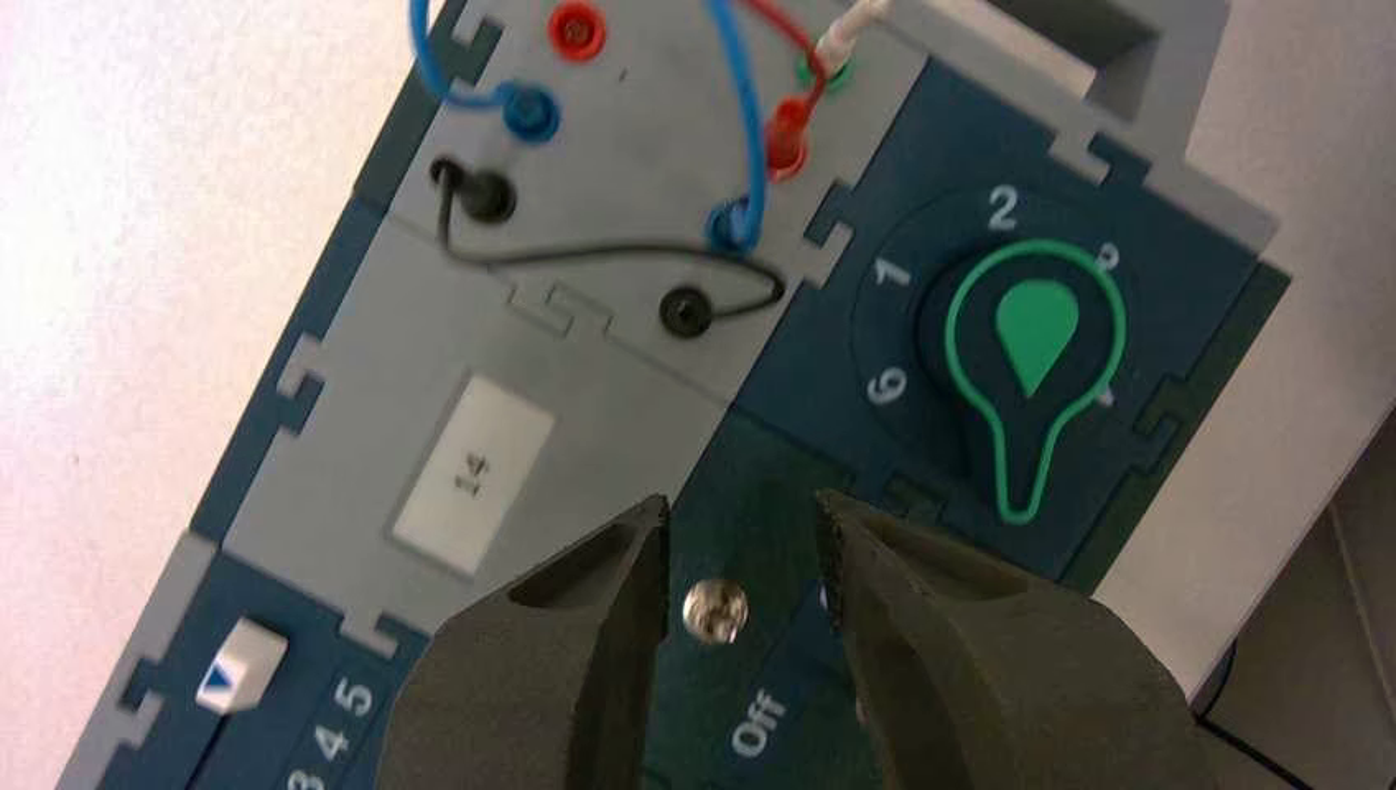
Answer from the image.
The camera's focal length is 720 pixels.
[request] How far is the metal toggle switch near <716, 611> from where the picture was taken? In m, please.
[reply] 0.190 metres from the camera.
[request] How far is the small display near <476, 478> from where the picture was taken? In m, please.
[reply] 0.187 metres from the camera.
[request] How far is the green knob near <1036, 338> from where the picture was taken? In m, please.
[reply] 0.161 metres from the camera.
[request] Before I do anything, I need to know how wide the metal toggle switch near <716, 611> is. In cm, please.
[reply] Close to 1.8 centimetres.
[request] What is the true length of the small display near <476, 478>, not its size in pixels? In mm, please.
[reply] Roughly 49 millimetres.
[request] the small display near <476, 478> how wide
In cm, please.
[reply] Looks like 2.5 centimetres.
